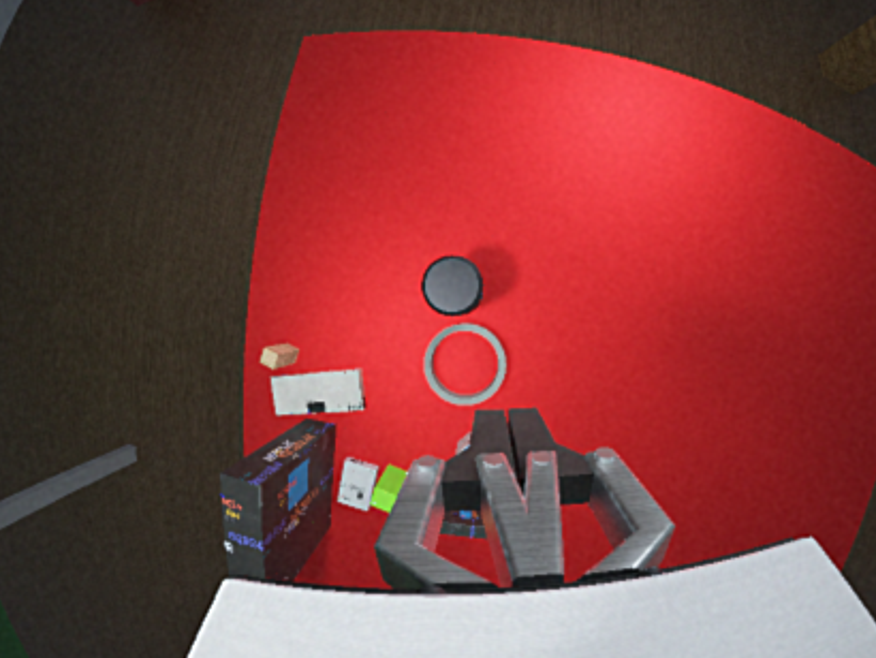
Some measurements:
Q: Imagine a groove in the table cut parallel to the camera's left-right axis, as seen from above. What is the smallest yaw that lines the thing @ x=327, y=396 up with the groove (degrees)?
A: About 5 degrees
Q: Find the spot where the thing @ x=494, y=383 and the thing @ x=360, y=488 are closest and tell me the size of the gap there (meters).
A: About 0.13 metres
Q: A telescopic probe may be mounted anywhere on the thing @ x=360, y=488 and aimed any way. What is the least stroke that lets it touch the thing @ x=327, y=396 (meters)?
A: About 0.06 metres
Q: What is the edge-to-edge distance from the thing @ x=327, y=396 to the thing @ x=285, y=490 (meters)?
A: About 0.01 metres
